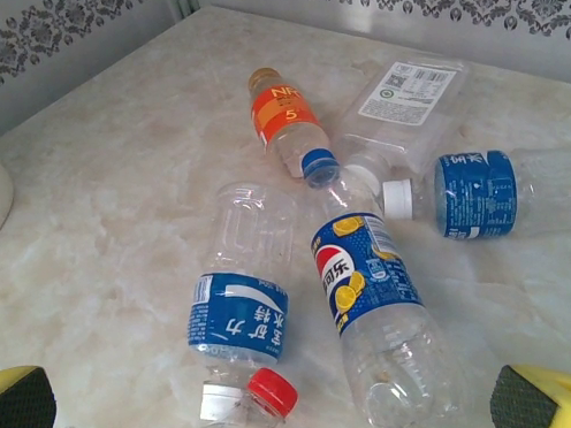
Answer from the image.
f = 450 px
Gripper aimed at the orange-label bottle at [283, 112], within 11 mm? Answer yes or no.
No.
In which direction and by how much should the end effector translate sideways to align with the blue-and-yellow-label bottle at [364, 279], in millimetres? Roughly is fine. Reply in plain English.
Centering the tool tip on the blue-and-yellow-label bottle at [364, 279] calls for a sideways translation of 57 mm right.
Quick check: fingertips to the orange-label bottle at [283, 112], along the approach axis, how far, in millimetres? Roughly is fine. Reply in plain English.
Ignoring sideways offset, the orange-label bottle at [283, 112] is ahead of the fingertips along the approach axis by 341 mm.
If I'm looking through this camera, how far away is the blue-and-yellow-label bottle at [364, 279], in millimetres? Roughly is fine. Reply in plain English.
The depth at the blue-and-yellow-label bottle at [364, 279] is 279 mm.
